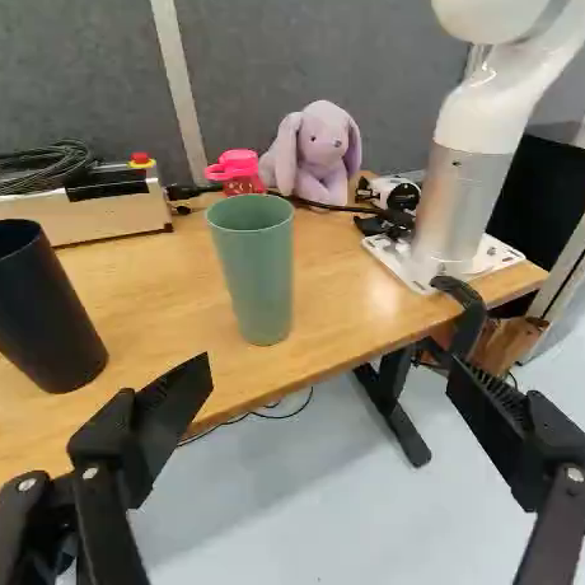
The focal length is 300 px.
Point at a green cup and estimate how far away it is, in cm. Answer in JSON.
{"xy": [252, 234], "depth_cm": 27.0}
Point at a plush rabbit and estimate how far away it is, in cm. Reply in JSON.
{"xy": [314, 153], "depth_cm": 60.4}
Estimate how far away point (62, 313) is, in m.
0.275
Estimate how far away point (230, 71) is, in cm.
64.8
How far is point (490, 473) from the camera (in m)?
0.883
